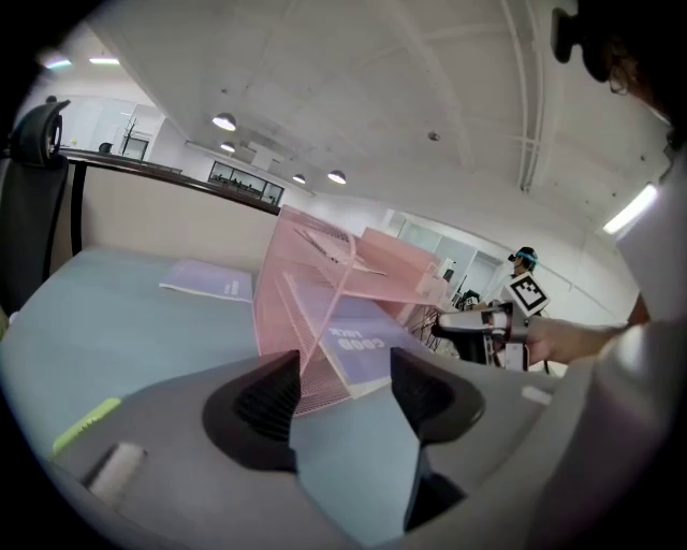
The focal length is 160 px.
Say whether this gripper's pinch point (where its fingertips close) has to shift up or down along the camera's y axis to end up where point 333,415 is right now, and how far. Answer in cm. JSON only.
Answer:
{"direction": "down", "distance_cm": 20.4}

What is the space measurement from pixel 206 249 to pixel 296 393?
0.609 m

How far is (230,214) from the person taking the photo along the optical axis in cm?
46.4

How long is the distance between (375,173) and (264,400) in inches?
207.85

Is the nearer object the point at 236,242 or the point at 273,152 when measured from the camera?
the point at 236,242

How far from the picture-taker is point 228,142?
3.646 m

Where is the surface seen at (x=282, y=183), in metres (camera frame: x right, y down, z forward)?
(-2.428, -3.440, 5.553)

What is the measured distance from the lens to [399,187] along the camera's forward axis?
12.597ft

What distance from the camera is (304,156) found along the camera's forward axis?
16.407ft

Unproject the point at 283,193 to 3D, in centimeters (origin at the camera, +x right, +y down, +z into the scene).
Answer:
(-240.9, -305.2, 571.7)

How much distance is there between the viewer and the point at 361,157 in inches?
164.64

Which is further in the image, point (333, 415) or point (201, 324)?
point (201, 324)

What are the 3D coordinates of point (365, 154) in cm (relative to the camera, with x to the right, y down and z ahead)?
(55.9, -332.7, 394.3)

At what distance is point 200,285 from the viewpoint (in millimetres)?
365

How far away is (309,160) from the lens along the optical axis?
5.228 m

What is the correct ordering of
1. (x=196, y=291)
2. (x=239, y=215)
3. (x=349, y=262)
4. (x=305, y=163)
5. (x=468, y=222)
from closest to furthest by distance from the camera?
1. (x=349, y=262)
2. (x=196, y=291)
3. (x=239, y=215)
4. (x=468, y=222)
5. (x=305, y=163)

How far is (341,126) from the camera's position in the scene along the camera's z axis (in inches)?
122.47

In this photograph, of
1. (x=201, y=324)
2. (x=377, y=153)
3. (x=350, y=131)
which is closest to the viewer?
(x=201, y=324)

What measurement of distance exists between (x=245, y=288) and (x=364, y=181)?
5.113 m

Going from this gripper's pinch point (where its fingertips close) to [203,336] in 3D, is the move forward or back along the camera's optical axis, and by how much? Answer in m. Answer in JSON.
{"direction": "forward", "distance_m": 0.139}

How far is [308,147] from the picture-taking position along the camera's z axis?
440.0cm

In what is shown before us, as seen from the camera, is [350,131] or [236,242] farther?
[350,131]

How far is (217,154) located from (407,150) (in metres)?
6.233

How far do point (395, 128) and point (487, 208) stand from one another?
254.6cm

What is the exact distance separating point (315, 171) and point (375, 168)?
2616 mm

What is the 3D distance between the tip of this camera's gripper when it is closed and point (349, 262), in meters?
0.063

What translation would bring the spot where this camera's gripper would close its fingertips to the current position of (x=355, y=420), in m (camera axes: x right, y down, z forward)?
(0.011, 0.224, 0.128)
